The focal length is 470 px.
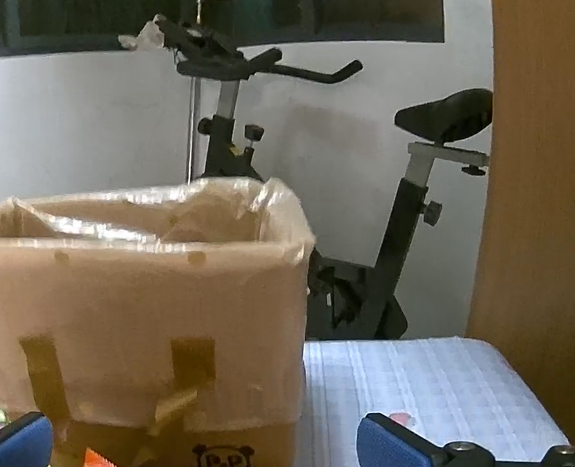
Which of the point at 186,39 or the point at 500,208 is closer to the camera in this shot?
the point at 500,208

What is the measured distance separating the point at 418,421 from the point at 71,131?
1.33 meters

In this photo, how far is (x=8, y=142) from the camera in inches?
46.96

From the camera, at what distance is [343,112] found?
1485 millimetres

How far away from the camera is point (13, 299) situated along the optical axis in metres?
0.28

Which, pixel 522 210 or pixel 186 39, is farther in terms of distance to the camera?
pixel 186 39

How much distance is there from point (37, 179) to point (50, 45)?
463 millimetres

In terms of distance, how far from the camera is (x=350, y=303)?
1218mm

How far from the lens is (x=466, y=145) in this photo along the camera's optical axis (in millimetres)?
1139

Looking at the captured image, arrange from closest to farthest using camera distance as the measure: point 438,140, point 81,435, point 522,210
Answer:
1. point 81,435
2. point 522,210
3. point 438,140

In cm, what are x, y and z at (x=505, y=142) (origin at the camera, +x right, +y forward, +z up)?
(31.3, 63.2, 13.7)

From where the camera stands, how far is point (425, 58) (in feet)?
4.31

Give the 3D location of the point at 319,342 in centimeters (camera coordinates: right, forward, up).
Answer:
(4.3, 61.6, -14.0)

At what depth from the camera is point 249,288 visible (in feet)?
0.94

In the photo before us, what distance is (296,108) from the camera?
158.0cm

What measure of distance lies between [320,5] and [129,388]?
1.62m

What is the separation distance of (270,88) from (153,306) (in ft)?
4.73

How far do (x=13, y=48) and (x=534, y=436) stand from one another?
1.58 metres

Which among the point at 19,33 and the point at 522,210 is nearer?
the point at 522,210

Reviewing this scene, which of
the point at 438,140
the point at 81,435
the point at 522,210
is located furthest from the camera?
the point at 438,140

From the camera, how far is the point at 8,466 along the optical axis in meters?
0.09

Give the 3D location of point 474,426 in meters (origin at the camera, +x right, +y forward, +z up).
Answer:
(0.202, 0.446, -0.189)

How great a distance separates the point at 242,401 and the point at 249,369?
27mm
